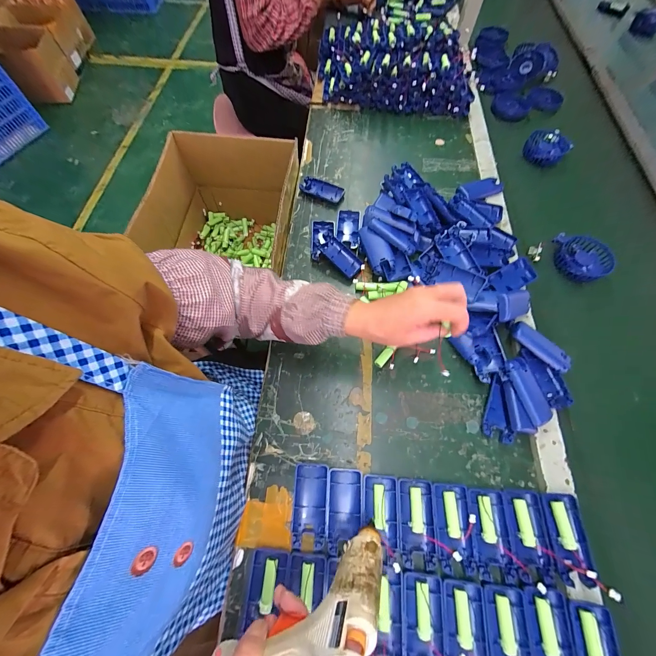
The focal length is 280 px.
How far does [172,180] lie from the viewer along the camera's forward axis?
0.700 m

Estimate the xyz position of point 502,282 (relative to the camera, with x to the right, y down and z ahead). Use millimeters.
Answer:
(297, -78, 484)

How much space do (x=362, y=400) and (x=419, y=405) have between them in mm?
87

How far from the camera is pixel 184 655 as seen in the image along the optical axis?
51.9 cm

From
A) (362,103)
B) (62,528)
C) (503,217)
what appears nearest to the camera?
(62,528)

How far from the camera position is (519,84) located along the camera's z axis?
78.7 centimetres

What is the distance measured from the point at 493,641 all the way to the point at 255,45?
4.248ft

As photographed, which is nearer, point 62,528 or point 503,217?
point 62,528

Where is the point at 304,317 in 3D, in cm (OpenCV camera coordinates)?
(-2.9, -1.3, 34.9)

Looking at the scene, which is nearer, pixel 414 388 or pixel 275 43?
pixel 414 388

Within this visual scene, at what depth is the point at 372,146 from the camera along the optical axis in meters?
0.688

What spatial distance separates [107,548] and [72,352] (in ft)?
0.415

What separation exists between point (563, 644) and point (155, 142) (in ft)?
7.853

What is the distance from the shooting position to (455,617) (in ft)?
1.073

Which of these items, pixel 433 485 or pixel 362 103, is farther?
pixel 362 103

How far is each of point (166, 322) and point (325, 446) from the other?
0.897ft

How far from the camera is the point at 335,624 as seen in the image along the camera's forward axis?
0.736 feet

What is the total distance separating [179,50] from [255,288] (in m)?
2.583

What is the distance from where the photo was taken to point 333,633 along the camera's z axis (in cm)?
21.9

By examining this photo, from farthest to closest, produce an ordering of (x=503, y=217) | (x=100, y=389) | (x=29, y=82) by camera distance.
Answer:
(x=29, y=82)
(x=503, y=217)
(x=100, y=389)

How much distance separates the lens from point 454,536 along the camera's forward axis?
1.163 ft

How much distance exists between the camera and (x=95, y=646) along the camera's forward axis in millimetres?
171

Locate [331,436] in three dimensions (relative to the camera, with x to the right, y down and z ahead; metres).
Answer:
(0.004, 0.159, 0.417)
